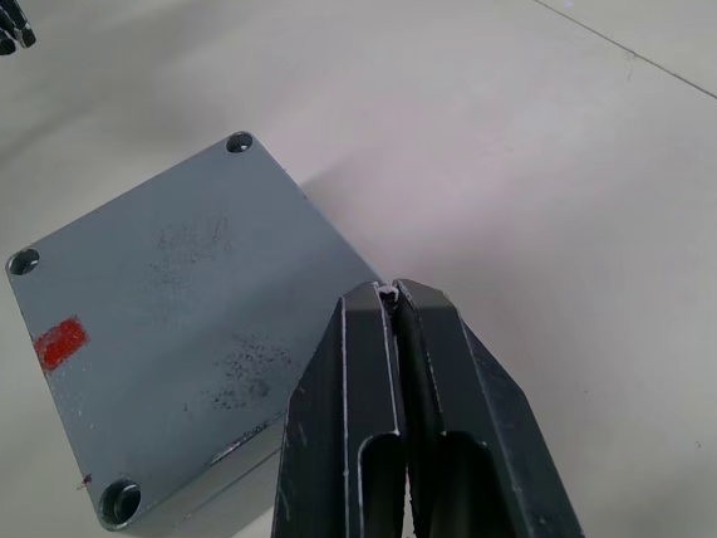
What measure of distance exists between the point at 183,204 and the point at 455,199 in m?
0.102

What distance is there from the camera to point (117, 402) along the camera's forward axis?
10.1cm

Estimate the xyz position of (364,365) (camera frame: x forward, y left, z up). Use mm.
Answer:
(69, -1, -13)

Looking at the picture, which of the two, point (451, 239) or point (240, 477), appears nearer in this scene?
point (240, 477)

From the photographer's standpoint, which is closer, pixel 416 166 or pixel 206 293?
pixel 206 293

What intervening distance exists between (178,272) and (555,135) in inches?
6.40

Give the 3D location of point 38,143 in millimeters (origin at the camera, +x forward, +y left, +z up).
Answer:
(231, 154, 60)

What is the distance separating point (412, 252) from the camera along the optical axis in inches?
6.96

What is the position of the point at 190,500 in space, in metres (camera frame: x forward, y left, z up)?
(0.097, 0.033, -0.046)

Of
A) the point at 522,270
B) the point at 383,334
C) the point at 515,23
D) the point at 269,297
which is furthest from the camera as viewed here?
the point at 515,23

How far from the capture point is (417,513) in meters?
0.067

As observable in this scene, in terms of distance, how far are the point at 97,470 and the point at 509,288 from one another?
5.03 inches

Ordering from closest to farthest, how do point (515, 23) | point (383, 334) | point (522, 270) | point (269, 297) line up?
point (383, 334)
point (269, 297)
point (522, 270)
point (515, 23)

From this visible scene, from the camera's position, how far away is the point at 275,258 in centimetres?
11.8

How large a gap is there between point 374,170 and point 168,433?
134 millimetres

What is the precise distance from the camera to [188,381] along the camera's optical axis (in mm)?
102

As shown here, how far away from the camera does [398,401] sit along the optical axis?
0.209 ft

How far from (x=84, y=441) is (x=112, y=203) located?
66mm

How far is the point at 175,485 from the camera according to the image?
9.2 cm

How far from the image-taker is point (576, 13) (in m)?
0.246

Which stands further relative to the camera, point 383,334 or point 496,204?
point 496,204

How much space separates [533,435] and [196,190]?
0.347ft

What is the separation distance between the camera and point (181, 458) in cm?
9.4
